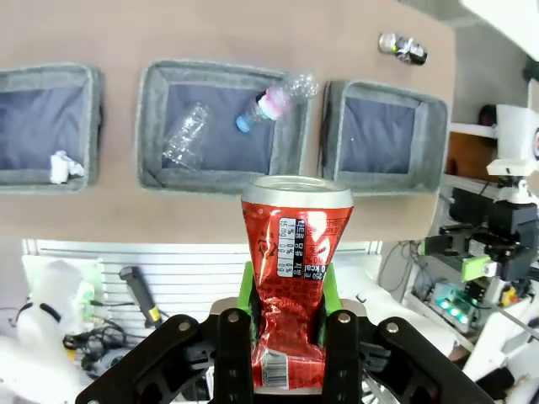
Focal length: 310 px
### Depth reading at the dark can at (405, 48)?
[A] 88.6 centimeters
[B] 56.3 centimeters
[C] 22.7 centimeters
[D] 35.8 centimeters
[B]

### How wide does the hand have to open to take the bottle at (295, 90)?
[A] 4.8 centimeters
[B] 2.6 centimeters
[A]

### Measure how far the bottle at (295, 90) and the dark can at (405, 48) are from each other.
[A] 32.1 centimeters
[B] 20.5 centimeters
[A]

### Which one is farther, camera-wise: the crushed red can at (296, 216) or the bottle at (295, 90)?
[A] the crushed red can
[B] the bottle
[B]

